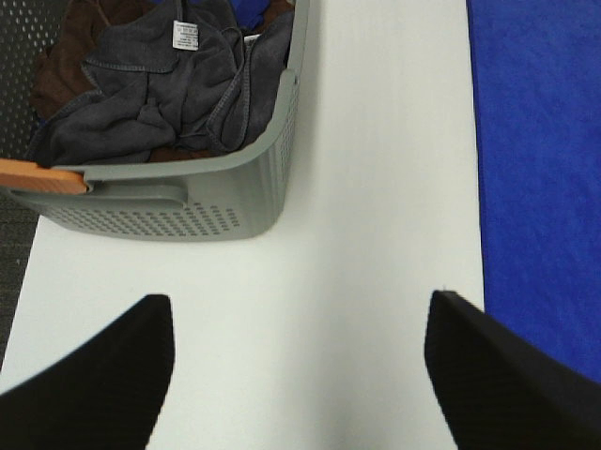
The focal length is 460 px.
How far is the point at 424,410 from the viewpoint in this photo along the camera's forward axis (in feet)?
1.31

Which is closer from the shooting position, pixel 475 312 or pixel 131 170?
pixel 475 312

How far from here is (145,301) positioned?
0.361 ft

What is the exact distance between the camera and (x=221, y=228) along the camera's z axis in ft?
1.33

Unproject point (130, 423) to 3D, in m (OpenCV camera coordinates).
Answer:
(-0.033, 0.044, 0.093)

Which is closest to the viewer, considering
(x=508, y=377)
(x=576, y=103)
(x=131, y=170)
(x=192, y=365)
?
(x=508, y=377)

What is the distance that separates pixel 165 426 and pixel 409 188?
1.036 ft

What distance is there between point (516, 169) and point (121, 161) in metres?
0.39

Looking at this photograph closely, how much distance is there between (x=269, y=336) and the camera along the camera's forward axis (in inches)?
16.66

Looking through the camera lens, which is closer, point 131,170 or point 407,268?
point 131,170

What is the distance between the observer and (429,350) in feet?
0.39

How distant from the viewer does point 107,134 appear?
0.43 meters

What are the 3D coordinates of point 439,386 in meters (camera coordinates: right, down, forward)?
(0.034, 0.044, 0.113)

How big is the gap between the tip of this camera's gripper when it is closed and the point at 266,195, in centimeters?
24.6

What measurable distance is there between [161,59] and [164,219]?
0.19 metres

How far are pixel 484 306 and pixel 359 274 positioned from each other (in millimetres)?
117

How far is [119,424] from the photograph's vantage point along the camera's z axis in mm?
88

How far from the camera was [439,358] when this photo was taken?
0.11m

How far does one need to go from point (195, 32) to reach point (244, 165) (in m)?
0.26

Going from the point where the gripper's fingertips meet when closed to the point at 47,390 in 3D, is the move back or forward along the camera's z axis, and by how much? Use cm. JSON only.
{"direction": "back", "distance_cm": 4.6}

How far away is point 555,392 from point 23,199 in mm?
352

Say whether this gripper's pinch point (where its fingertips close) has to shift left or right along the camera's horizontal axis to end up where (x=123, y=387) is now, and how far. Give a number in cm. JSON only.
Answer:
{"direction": "left", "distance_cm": 3.3}

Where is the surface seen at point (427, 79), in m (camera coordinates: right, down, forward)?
(0.146, -0.142, 0.528)

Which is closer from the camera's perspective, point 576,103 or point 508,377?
point 508,377

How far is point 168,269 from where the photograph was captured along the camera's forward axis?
44.8 centimetres

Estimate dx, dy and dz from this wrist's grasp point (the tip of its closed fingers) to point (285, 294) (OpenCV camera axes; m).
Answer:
(-0.013, 0.054, 0.317)

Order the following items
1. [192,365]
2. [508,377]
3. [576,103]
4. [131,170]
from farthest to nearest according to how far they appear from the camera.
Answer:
[576,103]
[192,365]
[131,170]
[508,377]
